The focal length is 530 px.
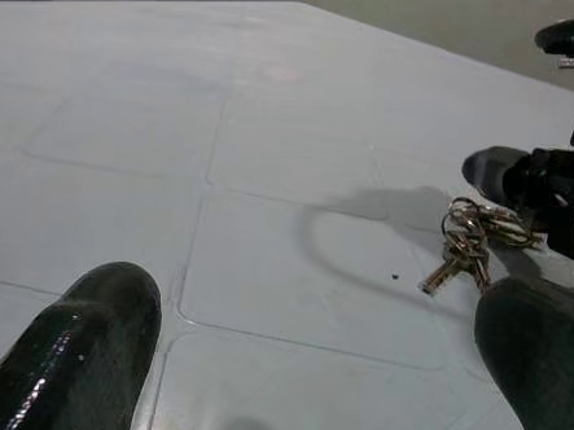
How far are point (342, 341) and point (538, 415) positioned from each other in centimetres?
13.0

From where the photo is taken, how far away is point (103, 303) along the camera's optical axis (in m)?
0.081

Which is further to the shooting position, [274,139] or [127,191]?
[274,139]

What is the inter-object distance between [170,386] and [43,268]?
8.9cm

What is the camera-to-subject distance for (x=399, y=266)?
10.38 inches

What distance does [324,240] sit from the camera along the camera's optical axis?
276 millimetres

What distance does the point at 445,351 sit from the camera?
0.212 metres

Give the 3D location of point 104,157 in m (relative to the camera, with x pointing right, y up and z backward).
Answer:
(-0.113, 0.036, -0.332)

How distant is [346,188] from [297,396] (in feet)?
0.577

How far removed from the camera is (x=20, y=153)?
1.057ft

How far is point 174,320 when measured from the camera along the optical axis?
0.682 feet

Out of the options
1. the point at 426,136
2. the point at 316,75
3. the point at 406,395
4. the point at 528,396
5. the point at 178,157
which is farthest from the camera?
the point at 316,75

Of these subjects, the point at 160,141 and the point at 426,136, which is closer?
the point at 160,141

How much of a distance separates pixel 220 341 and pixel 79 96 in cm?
29.8

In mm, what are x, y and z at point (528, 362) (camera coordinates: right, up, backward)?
(40, -24, -86)

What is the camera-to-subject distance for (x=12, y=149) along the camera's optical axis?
32.6 cm

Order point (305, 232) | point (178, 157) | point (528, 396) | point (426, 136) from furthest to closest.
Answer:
point (426, 136) > point (178, 157) > point (305, 232) > point (528, 396)

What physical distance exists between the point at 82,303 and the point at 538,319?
7.1cm

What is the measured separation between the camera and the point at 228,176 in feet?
1.078

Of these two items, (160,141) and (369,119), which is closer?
(160,141)

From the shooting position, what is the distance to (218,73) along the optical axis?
0.530 meters

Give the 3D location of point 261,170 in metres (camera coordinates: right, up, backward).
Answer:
(-0.016, 0.028, -0.342)

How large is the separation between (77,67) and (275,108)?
18.8 cm
